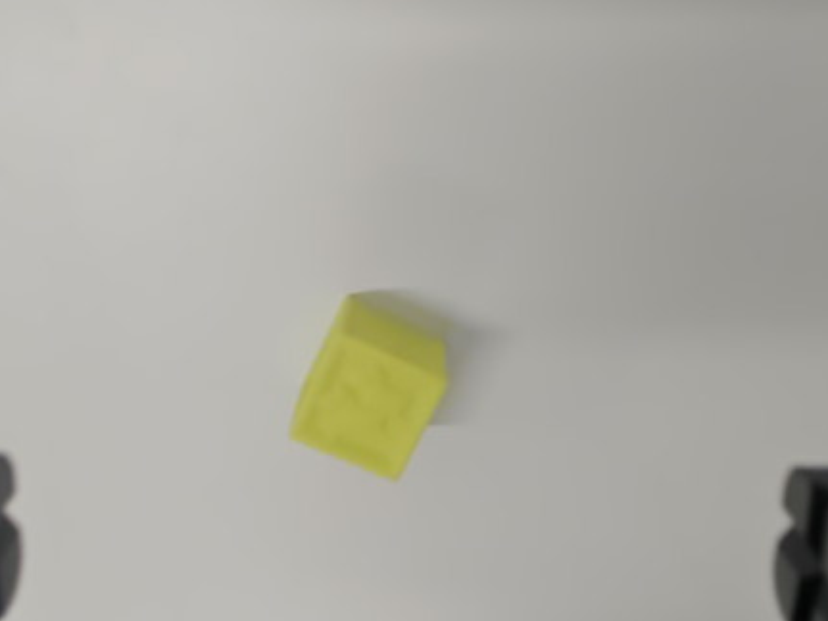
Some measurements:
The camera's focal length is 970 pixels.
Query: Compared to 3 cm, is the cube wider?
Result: yep
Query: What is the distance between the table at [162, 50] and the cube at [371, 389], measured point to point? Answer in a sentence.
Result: My estimate is 17.9 cm.
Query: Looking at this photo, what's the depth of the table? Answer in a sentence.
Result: That's 44.1 cm.
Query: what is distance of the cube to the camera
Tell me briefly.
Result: Estimated at 42.7 cm.
